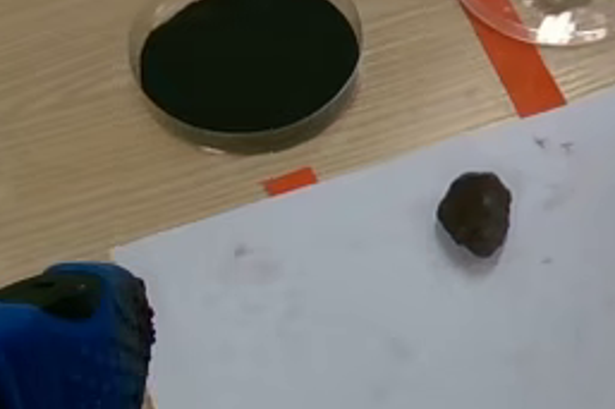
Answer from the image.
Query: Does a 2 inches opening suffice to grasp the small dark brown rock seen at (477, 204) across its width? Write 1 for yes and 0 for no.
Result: 1
